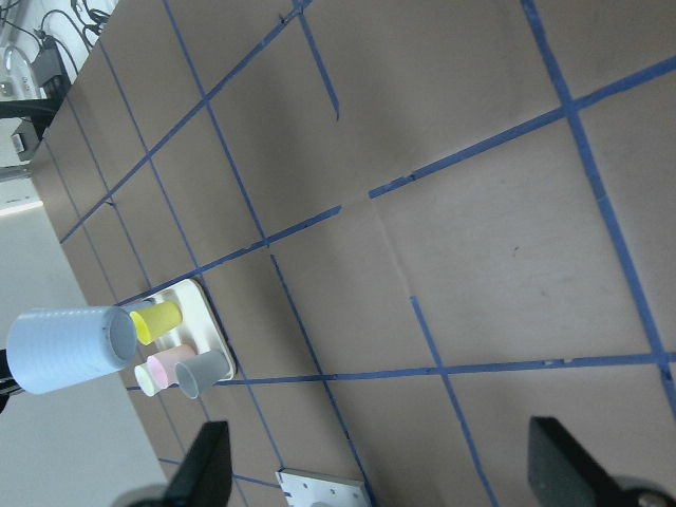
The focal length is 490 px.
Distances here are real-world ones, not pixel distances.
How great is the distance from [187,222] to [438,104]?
57.7 cm

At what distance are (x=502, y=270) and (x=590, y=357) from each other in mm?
119

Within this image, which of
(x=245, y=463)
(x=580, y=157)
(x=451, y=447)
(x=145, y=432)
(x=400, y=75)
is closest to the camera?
(x=580, y=157)

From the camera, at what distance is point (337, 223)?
2.168 feet

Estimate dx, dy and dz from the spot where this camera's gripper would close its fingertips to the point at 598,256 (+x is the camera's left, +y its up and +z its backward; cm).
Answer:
(-22.5, 5.5, -29.0)

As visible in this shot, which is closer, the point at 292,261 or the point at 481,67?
the point at 481,67

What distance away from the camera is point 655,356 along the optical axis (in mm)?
444

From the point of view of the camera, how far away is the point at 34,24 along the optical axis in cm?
128.1

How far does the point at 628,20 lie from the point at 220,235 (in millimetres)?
666

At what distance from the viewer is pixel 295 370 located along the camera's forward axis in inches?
32.98

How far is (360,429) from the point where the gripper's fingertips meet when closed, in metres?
0.648

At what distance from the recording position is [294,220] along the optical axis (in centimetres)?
71.7

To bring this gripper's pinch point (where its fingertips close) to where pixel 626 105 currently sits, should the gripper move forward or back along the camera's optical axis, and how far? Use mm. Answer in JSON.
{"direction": "forward", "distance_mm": 238}

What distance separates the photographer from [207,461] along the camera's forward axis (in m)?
0.123

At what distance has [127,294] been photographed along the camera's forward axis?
4.037 feet

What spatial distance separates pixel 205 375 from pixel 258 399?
112mm

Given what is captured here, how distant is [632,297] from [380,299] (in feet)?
0.973

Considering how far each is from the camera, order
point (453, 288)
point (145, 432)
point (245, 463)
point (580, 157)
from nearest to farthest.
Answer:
point (580, 157) < point (453, 288) < point (245, 463) < point (145, 432)

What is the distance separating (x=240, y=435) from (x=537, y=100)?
90.3 centimetres

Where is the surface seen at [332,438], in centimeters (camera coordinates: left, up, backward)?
(1.4, -31.3, -83.1)

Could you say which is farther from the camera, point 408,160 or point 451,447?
point 451,447

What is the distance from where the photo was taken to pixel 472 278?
54.7 centimetres

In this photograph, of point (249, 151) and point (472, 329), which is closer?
point (472, 329)

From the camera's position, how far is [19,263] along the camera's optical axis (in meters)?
1.584

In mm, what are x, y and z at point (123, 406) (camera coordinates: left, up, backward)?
(694, -488, -1570)

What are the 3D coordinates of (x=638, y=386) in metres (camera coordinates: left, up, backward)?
(-0.282, -0.125, -0.462)

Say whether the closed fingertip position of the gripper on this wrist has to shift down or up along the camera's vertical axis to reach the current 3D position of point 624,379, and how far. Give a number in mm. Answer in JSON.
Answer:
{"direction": "down", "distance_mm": 63}
